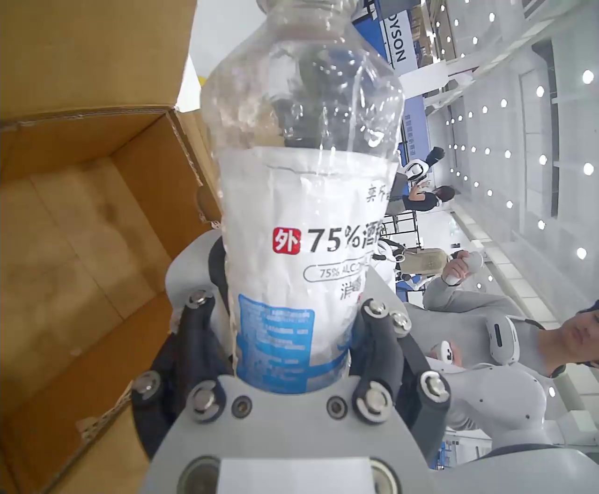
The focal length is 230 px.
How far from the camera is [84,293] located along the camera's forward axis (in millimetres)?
271

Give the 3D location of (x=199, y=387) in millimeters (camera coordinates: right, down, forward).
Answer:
(-27, 39, 59)

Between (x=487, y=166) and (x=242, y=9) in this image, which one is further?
(x=487, y=166)

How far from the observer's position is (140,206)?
1.148 feet

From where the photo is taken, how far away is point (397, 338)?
8.4 centimetres

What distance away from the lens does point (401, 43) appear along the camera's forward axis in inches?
162.50

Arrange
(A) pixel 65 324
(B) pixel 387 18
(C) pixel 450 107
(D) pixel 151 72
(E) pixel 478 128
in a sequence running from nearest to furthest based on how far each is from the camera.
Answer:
(D) pixel 151 72
(A) pixel 65 324
(B) pixel 387 18
(E) pixel 478 128
(C) pixel 450 107

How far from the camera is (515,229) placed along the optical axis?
15.770ft

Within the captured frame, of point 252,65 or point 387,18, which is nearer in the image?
point 252,65

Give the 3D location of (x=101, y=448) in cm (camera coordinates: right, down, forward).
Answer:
(-15.4, 15.8, 14.8)

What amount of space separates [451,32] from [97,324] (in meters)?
7.645

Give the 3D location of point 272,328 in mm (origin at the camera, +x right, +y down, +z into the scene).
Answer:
(-9, 27, 75)

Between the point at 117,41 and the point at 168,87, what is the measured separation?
7.0 cm

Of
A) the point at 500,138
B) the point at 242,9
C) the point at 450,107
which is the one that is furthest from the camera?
the point at 450,107

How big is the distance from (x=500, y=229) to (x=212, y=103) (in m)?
7.044

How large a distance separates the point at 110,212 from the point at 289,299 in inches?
14.74

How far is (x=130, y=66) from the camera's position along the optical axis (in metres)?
0.179

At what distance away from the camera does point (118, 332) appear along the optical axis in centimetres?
28.1

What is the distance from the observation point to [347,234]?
0.066 metres

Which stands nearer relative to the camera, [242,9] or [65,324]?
[65,324]

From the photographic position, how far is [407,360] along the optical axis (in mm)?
74

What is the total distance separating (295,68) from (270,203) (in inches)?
1.38

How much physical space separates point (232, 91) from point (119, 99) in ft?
0.719
